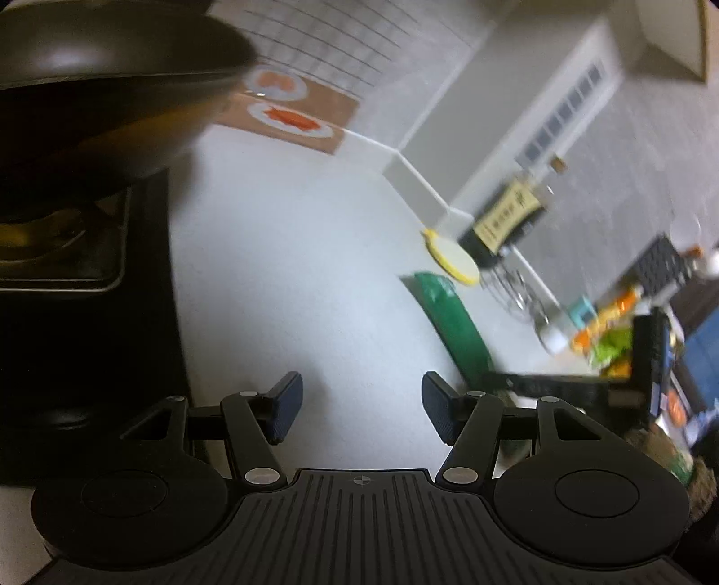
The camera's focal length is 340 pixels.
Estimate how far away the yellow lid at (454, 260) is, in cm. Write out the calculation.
Physical size: about 13.5 cm
Edge pixels: (423, 229), (478, 284)
Size in pixels = sqrt((478 - 423)^2 + (284 - 229)^2) = 78 px
Distance from the camera = focal length * physical size / size in pixels = 340 * 13.5 / 78 = 58.8 cm
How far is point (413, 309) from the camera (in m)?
0.413
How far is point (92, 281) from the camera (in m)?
0.192
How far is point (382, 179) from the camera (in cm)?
67.5
